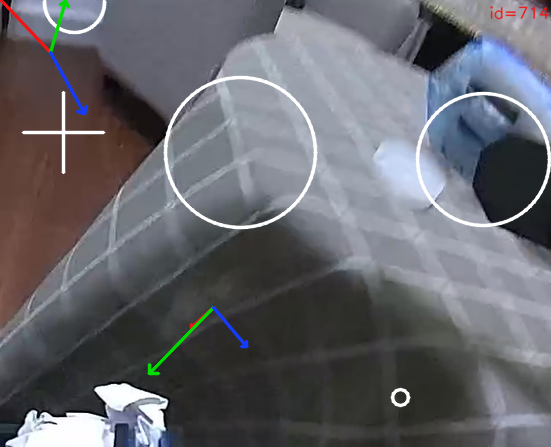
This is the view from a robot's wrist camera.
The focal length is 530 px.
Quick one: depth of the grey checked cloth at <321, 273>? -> 19.9 cm.
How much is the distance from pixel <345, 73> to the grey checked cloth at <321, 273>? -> 25.3 cm.
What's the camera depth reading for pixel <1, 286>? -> 73.7 cm.
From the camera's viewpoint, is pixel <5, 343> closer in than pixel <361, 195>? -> No.
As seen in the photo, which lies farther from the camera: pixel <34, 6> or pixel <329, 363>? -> Pixel <34, 6>.
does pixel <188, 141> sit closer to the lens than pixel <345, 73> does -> Yes.
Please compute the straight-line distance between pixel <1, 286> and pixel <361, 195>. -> 69.0 cm.
